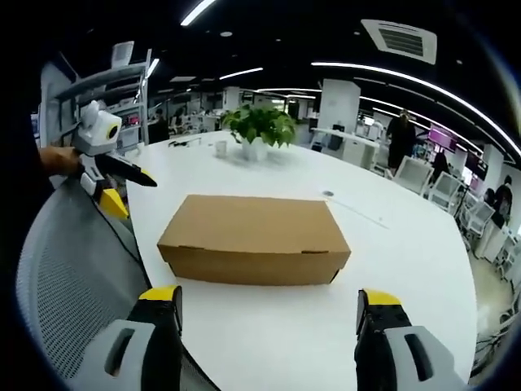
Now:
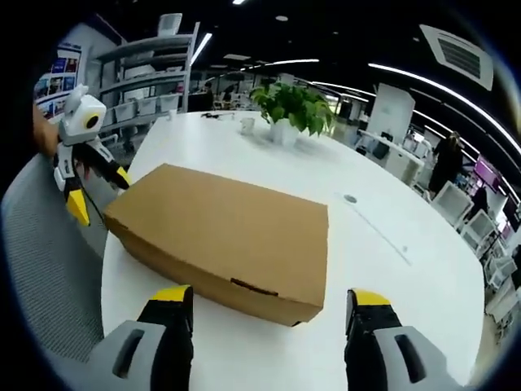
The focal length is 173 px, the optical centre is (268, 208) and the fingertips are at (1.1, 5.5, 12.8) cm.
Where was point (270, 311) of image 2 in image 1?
[318, 271]
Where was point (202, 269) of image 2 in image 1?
[268, 253]
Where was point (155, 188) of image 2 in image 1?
[192, 216]
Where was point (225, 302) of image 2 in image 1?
[271, 282]
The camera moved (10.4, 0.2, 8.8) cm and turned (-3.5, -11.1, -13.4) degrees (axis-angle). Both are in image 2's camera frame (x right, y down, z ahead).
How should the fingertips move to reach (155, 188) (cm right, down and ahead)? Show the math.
Match in image 1: (192, 216)
Lens distortion: too large to triangulate
Estimated depth ≈ 21.2 cm
Right of the camera ≈ -16.6 cm
Down from the camera ≈ -3.0 cm
Offset = (right, down, depth) - fingertips = (-16.6, -3.0, 21.2) - (1.1, 5.5, 12.8) = (-17.7, -8.5, 8.4) cm
Would the fingertips close on that exact spot? no
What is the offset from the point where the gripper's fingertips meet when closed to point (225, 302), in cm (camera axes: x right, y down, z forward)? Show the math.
Match in image 1: (271, 282)
Lens distortion: too large to triangulate
Estimated depth ≈ 17.8 cm
Right of the camera ≈ -5.0 cm
Down from the camera ≈ 11.0 cm
Offset = (right, down, depth) - fingertips = (-5.0, 11.0, 17.8) - (1.1, 5.5, 12.8) = (-6.1, 5.5, 5.0) cm
Would the fingertips close on that exact spot? no
